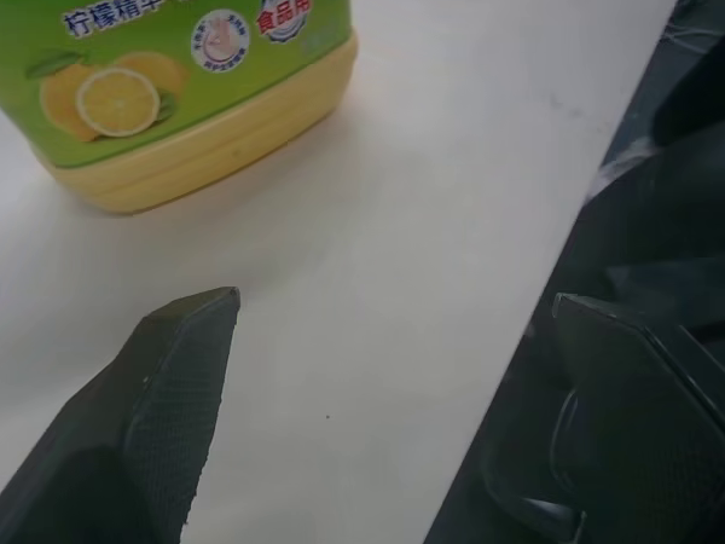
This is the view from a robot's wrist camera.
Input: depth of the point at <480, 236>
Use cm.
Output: 20.3 cm
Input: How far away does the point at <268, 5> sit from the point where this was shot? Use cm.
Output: 17.0 cm
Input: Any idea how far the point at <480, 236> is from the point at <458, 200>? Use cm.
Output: 2.1 cm
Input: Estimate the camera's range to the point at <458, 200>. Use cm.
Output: 21.2 cm
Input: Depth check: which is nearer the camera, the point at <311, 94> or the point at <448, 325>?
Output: the point at <448, 325>
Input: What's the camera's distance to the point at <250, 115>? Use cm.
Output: 19.8 cm
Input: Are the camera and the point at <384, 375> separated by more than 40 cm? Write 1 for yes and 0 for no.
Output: 0
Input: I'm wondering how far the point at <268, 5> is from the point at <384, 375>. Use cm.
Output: 13.9 cm
